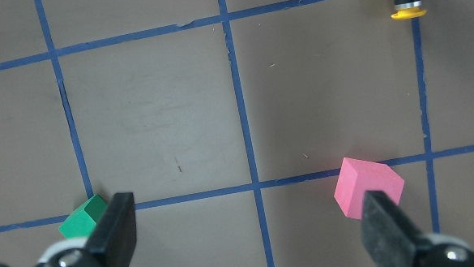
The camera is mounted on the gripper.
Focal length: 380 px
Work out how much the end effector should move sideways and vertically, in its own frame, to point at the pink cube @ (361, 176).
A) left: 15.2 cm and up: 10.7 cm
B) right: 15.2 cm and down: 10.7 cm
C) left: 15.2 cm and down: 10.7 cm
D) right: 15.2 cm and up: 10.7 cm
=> B
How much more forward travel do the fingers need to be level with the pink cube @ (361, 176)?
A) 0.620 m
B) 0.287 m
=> B
